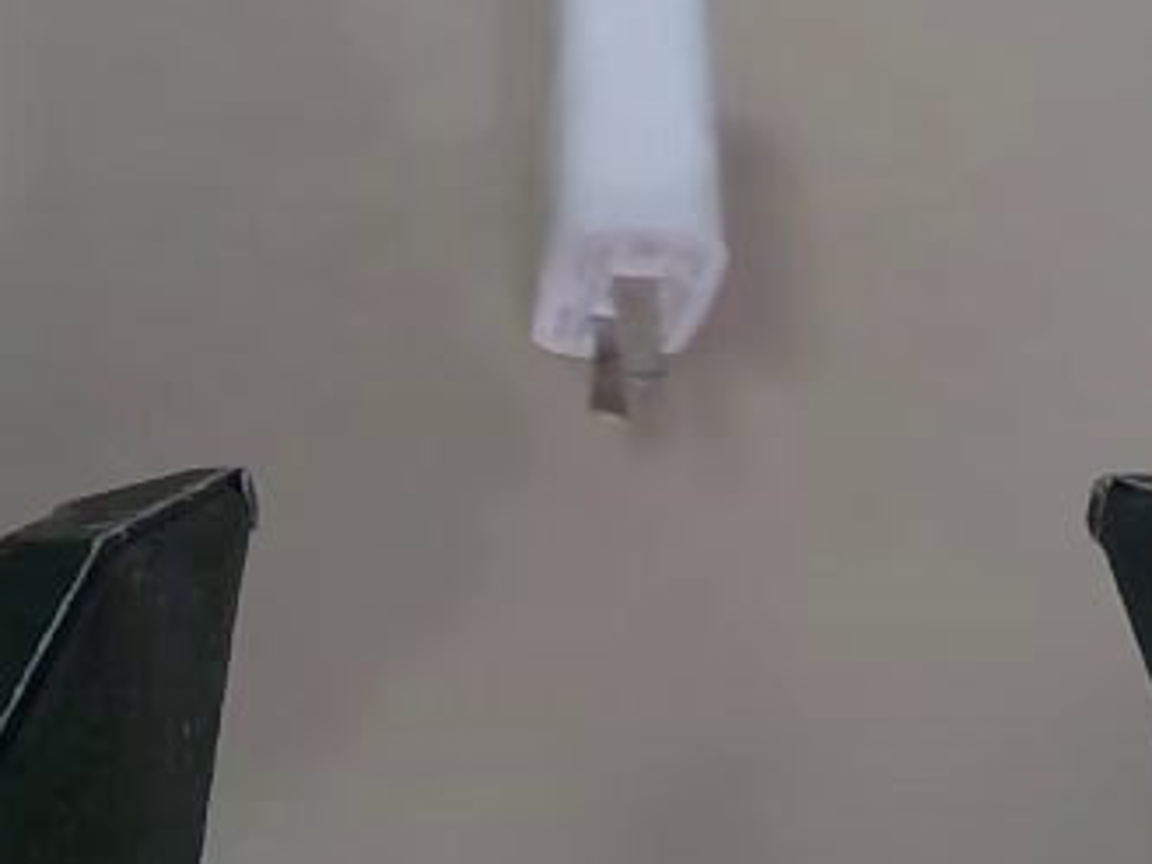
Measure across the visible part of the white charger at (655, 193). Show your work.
Real size ≈ 2.4 cm
Edges: (552, 185), (719, 199)
Apparent size = √((719 - 552)² + (199 - 185)²) = 168 px
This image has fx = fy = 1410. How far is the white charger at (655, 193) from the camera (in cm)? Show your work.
Distance from the camera = focal length · real size / apparent size = 1410 · 2.4 / 168 = 20.1 cm
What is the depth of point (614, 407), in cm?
20.2
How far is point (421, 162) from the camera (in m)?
0.22
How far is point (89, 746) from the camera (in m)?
0.07
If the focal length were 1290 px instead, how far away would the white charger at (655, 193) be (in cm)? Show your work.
Distance from the camera = focal length · real size / apparent size = 1290 · 2.4 / 168 = 18.4 cm
